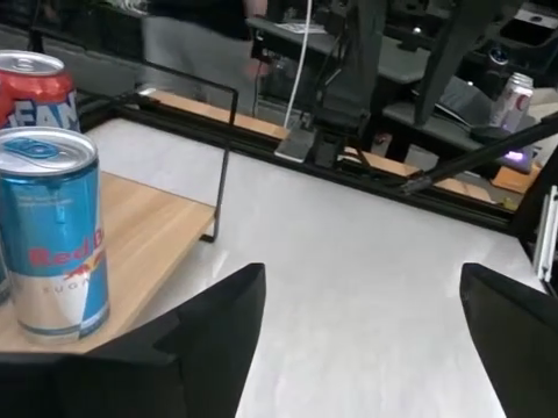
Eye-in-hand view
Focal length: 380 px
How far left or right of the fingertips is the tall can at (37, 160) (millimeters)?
Left: 156mm
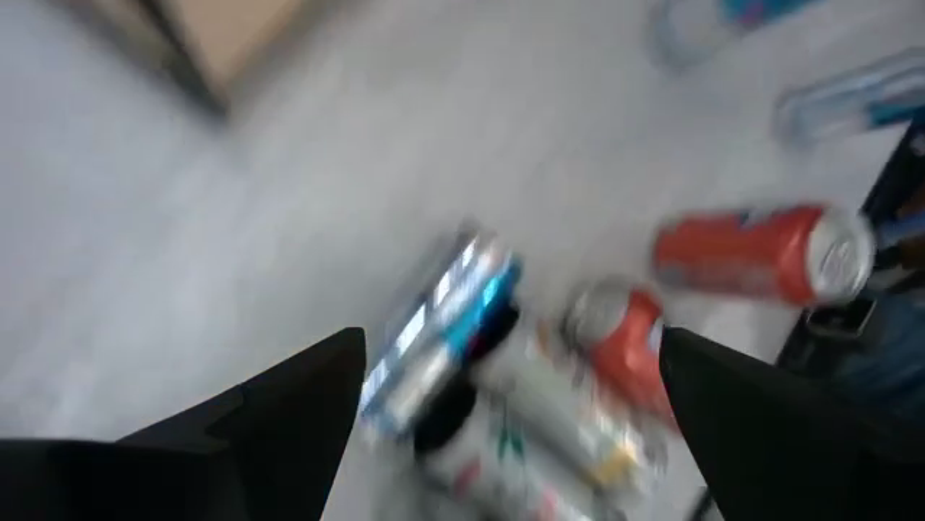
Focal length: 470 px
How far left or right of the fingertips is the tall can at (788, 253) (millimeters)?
Right: 180mm
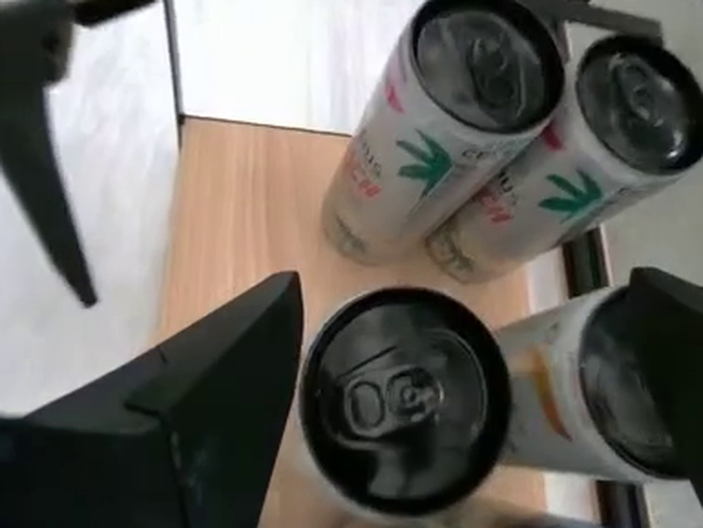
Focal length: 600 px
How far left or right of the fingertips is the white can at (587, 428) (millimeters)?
Right: 37mm
